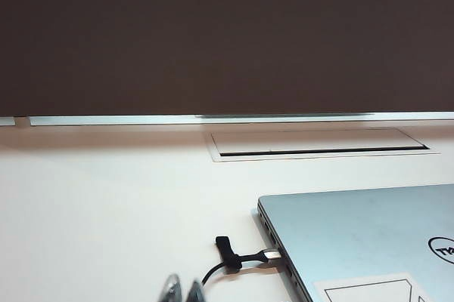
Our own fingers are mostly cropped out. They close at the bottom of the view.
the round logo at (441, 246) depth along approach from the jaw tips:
8in
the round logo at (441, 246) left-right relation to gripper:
right
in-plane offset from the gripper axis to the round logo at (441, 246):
right by 9in, down by 6in
